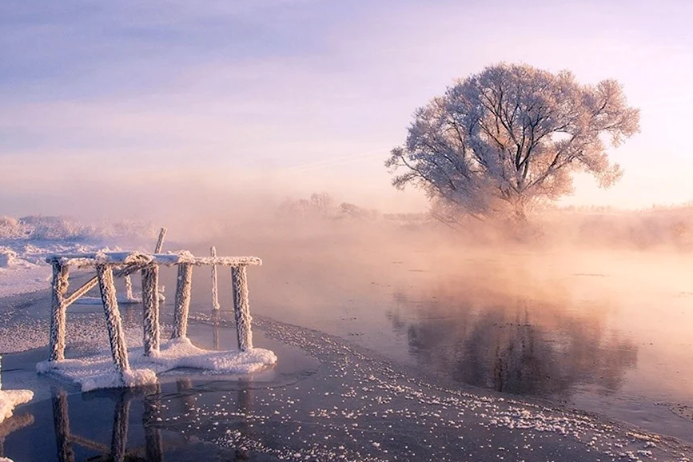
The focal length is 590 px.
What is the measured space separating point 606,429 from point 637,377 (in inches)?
113

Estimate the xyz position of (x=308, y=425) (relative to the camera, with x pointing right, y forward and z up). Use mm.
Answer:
(-540, 8241, -2748)

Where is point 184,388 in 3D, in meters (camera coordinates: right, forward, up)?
(-2.77, 10.06, -2.69)

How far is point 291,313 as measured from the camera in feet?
54.5

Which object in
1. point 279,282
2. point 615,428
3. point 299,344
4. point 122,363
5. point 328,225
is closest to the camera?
point 615,428

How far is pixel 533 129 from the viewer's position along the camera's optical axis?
31.0 meters

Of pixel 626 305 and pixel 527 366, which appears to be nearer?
pixel 527 366

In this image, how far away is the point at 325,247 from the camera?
137 feet

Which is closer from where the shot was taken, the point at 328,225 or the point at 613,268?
the point at 613,268

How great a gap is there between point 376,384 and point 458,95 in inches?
994

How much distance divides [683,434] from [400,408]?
3.89 metres

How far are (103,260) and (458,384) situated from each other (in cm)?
653

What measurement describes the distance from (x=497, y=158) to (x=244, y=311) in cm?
2252

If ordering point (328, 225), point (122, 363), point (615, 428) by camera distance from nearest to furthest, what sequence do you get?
point (615, 428), point (122, 363), point (328, 225)

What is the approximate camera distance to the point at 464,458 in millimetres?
7105

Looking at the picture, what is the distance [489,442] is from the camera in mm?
7579

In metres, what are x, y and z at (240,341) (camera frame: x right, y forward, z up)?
(-2.13, 11.90, -2.24)

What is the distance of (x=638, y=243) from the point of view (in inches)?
1352

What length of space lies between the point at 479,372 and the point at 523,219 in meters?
23.6

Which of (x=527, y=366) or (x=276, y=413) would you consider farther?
(x=527, y=366)

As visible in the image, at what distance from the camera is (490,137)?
32.5m

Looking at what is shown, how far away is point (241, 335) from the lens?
11.9 meters

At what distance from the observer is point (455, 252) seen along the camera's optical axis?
34406 mm
